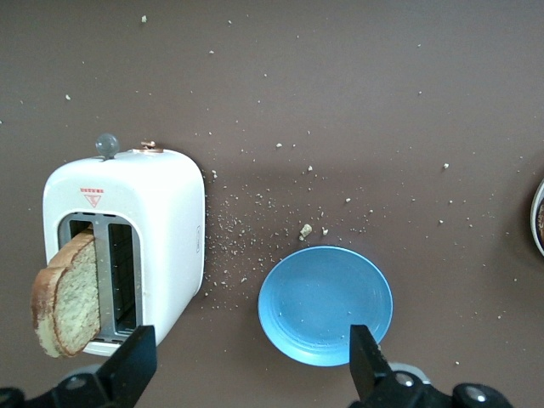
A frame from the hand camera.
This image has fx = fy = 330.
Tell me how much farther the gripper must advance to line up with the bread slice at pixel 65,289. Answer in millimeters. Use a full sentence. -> The gripper's remaining advance to be level with the bread slice at pixel 65,289 is 129 mm.
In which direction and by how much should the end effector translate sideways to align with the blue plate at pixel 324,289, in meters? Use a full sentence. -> To line the gripper up with the blue plate at pixel 324,289, it needs to move 0.085 m to the right.
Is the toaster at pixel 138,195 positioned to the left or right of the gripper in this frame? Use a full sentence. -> Measured against the claw, the toaster at pixel 138,195 lies left.
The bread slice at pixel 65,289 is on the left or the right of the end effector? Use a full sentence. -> For alignment with the bread slice at pixel 65,289, the direction of travel is left.
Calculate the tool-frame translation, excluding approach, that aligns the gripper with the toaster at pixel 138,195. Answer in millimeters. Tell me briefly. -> It's 122 mm to the left and 60 mm up.
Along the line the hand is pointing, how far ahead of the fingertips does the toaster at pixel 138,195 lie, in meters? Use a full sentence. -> The toaster at pixel 138,195 lies ahead of the gripper tips, along the gripper axis, by 0.162 m.
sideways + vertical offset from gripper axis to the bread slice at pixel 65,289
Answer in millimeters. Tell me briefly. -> Shift 179 mm to the left and 23 mm down.
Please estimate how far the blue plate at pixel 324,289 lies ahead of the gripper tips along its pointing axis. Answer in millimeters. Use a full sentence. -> The forward distance from the fingertips along the approach axis to the blue plate at pixel 324,289 is 329 mm.
